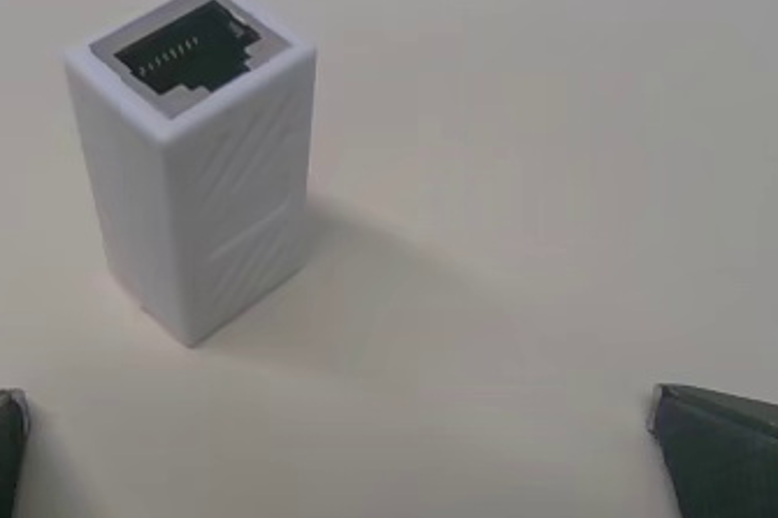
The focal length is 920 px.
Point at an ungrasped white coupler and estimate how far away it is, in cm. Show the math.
Location: (193, 159)
Edge pixels: (91, 189), (311, 138)
Apparent span = sqrt((311 - 91)^2 + (189 - 138)^2) = 226 px
Actual span ≈ 2.4 cm
Distance from the camera = focal length * actual span / apparent span = 920 * 2.4 / 226 = 9.8 cm
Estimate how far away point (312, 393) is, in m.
0.108
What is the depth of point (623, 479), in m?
0.102
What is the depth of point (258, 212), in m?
0.101
